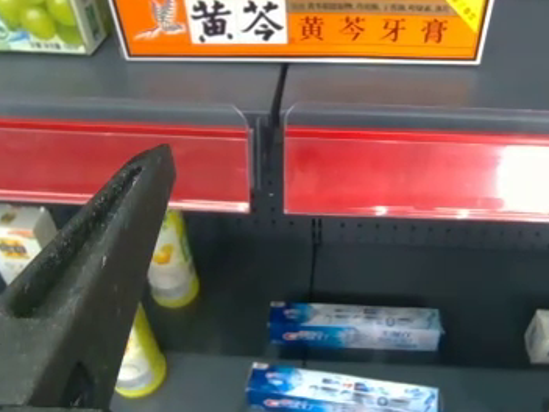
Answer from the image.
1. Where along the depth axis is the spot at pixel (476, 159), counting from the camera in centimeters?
22.8
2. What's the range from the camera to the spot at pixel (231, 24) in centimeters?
26.1
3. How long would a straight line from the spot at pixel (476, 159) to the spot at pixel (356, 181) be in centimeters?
5.7
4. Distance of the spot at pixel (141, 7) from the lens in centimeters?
26.0
